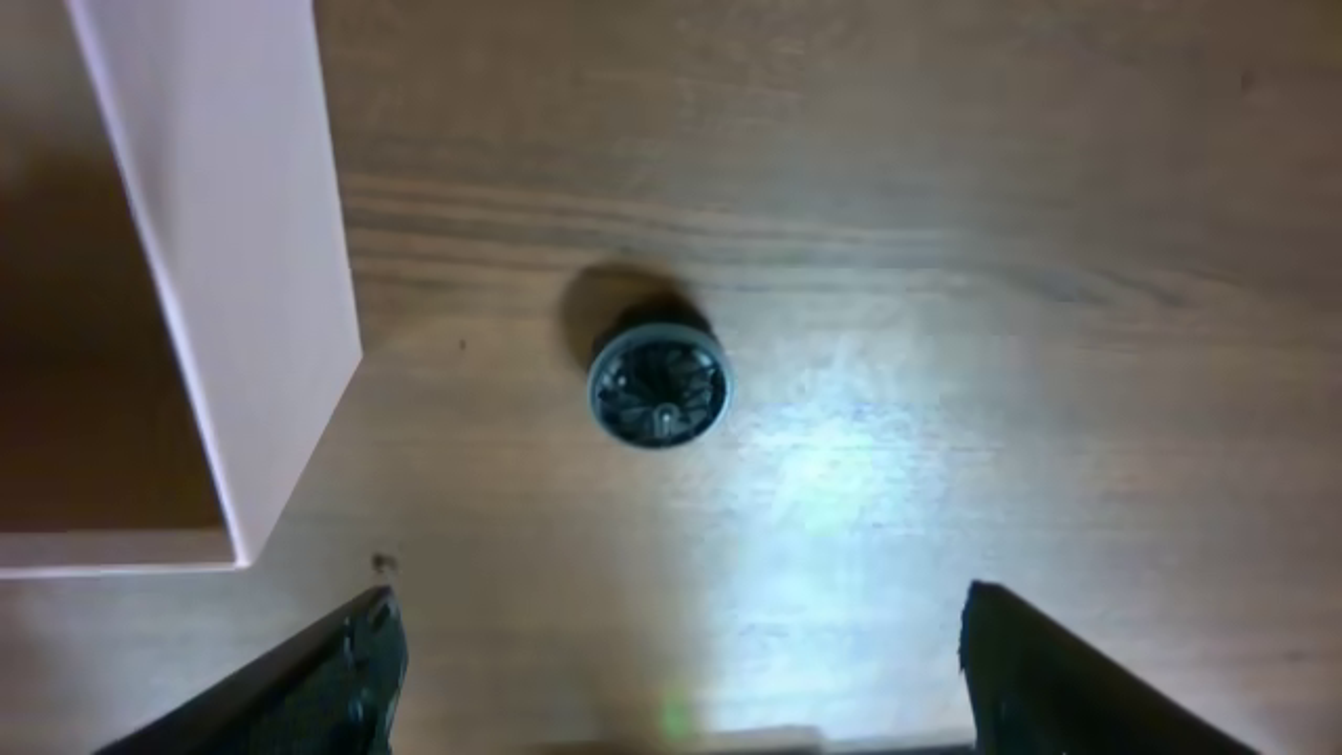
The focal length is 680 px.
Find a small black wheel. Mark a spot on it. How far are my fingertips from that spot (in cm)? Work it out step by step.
Where the fingertips would meet: at (663, 625), depth ≈ 9.5 cm
Small black wheel: at (659, 378), depth ≈ 23.7 cm
Ahead = object depth - fingertip depth = 23.7 - 9.5 = 14.2 cm
Right of the fingertips ≈ -0.2 cm
Down from the fingertips ≈ -3.4 cm
Straight-line distance = √(ahead² + right² + down²) = √(14.2² + (-0.2)² + (-3.4)²) = 14.6 cm
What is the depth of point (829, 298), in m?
0.256
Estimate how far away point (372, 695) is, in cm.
7.2
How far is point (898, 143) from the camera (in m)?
0.229
